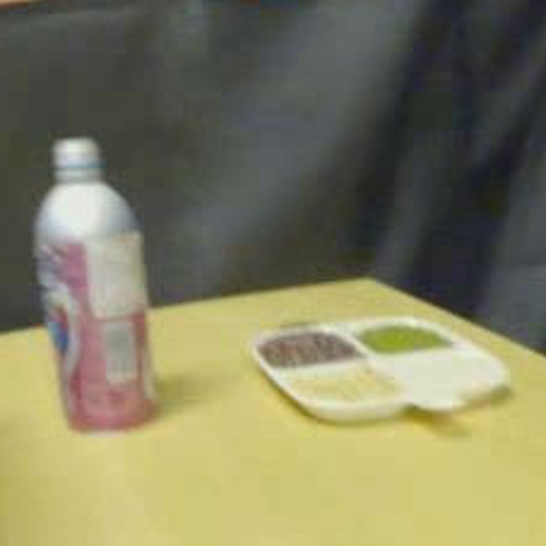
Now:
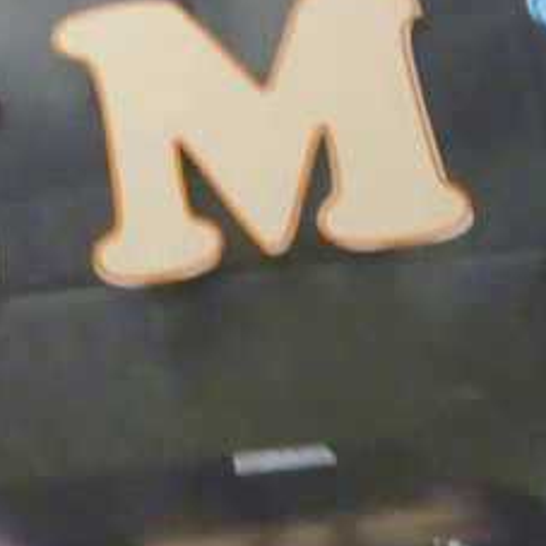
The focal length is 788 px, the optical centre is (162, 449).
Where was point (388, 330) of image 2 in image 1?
out of view
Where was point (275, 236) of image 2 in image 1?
out of view
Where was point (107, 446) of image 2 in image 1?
out of view
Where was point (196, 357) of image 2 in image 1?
out of view
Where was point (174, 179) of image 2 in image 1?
out of view
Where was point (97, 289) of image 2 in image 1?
out of view
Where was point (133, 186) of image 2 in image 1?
out of view
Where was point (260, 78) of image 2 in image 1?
out of view
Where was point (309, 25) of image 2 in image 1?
out of view
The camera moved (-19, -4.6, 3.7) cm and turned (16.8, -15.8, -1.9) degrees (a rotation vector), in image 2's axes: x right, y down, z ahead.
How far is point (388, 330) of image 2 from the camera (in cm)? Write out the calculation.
In image 1: out of view, so can't triangulate
Depth ≈ 69.6 cm
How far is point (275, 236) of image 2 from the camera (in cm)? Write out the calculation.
In image 1: out of view, so can't triangulate
Depth ≈ 68.3 cm
